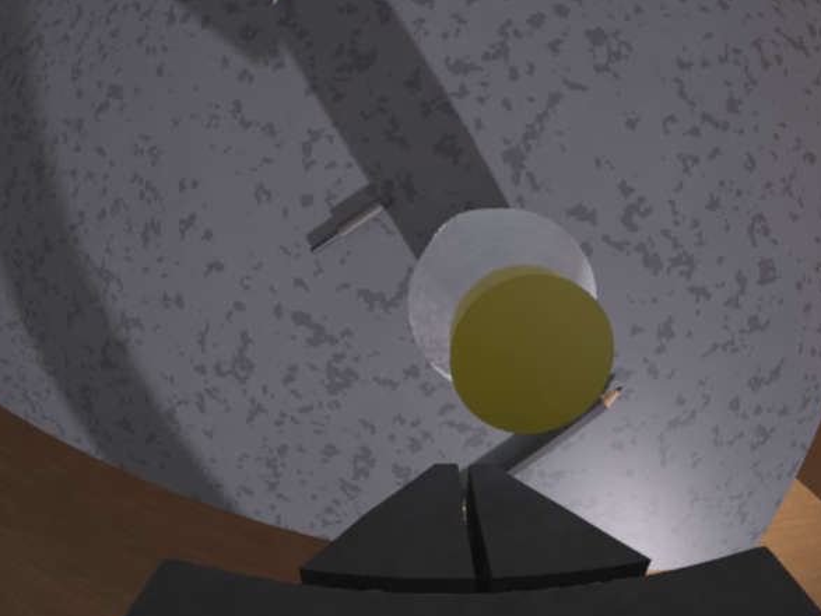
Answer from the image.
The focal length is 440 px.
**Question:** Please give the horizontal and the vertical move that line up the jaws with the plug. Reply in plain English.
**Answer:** In the wrist camera view, aligning the jaws with the plug takes a move of 44 millimetres left and 64 millimetres up.

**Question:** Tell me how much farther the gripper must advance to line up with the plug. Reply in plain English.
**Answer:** The forward offset of the plug from the gripper's fingertips along the gripper's axis is 116 millimetres.

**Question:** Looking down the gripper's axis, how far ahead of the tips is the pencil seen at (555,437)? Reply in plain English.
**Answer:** For the fingertips to be even with the pencil seen at (555,437), the arm must advance 108 millimetres.

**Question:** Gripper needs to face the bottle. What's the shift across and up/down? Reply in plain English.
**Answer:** Before approaching the bottle, the arm must first move 6 millimetres right and 52 millimetres up.

